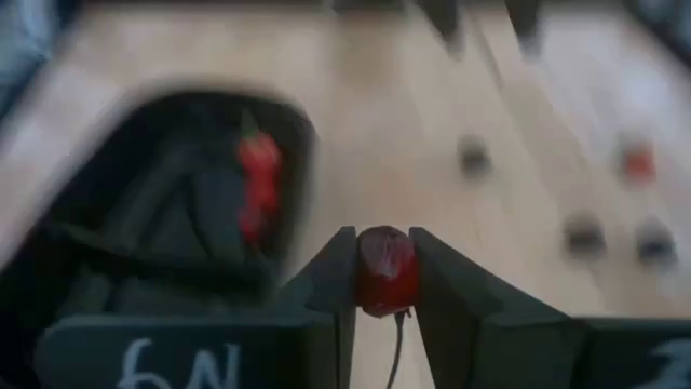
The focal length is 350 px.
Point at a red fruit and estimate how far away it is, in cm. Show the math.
Location: (387, 276)
Opposite edges: (387, 226), (387, 313)
Apparent size = 313 − 226 = 87 px
Real size ≈ 2.4 cm
Depth = focal length × real size ÷ apparent size = 350 × 2.4 ÷ 87 = 9.7 cm
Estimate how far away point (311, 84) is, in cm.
36.0
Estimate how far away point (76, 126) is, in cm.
31.0
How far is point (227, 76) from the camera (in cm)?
36.1
